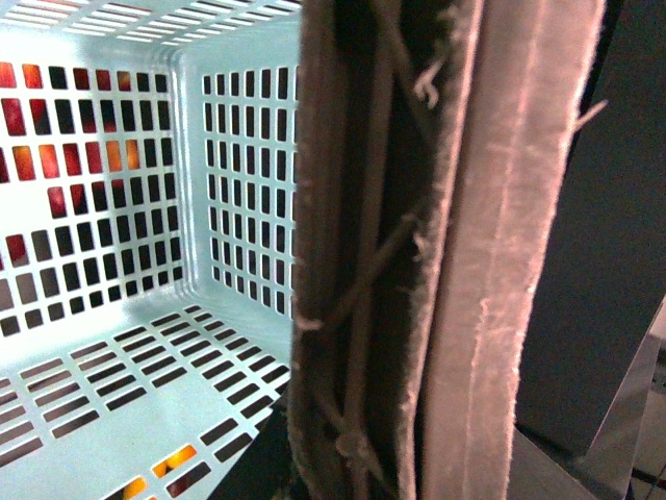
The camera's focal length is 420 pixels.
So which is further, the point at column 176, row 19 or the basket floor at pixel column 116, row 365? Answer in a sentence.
Comparing the point at column 176, row 19 with the basket floor at pixel column 116, row 365, the object at greater depth is the basket floor at pixel column 116, row 365.
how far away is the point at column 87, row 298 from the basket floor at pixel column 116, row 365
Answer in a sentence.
The distance separating the basket floor at pixel column 116, row 365 and the point at column 87, row 298 is roughly 0.061m.
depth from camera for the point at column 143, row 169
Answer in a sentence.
Looking through the camera, the point at column 143, row 169 is about 0.320m away.
